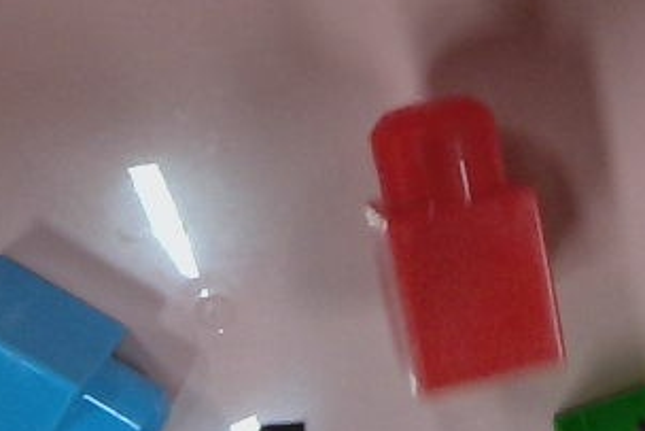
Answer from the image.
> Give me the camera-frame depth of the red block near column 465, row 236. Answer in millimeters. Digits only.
193
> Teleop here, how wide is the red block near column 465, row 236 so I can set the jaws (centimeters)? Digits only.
3.0
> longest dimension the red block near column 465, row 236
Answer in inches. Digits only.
2.2
